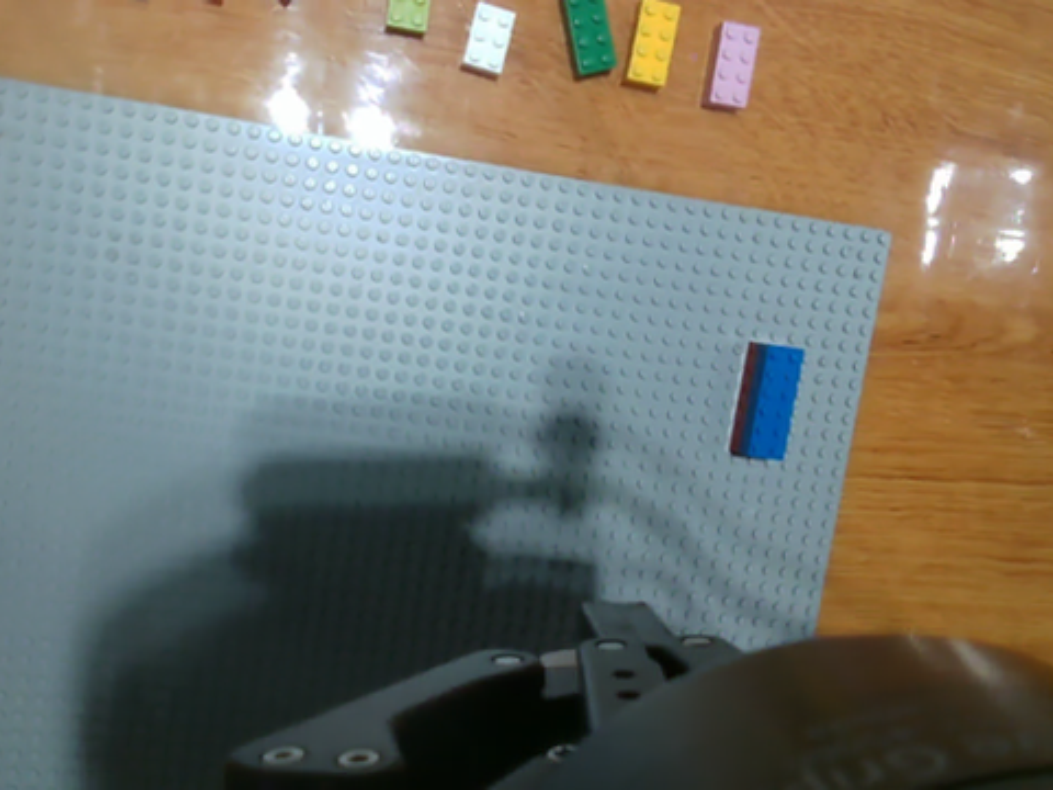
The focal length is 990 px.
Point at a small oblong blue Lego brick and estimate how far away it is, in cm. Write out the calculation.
Position in the image: (775, 400)
Opposite edges: (760, 457), (777, 348)
Size in pixels = √((777 − 760)² + (457 − 348)²) = 110 px
True size ≈ 4.6 cm
Distance from the camera = focal length × true size / size in pixels = 990 × 4.6 / 110 = 41.4 cm
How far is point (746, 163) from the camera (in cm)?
42.5
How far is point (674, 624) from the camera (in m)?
0.444
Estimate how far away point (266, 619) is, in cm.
41.7
